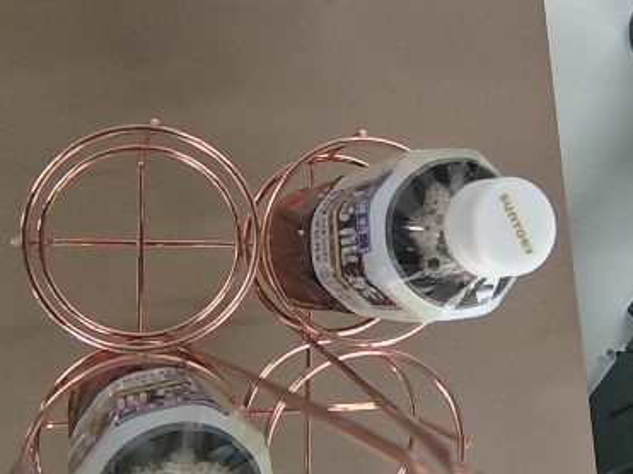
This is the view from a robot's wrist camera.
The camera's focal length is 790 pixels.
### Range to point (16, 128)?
0.453 meters

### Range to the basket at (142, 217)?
0.468 meters

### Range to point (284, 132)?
0.496 meters

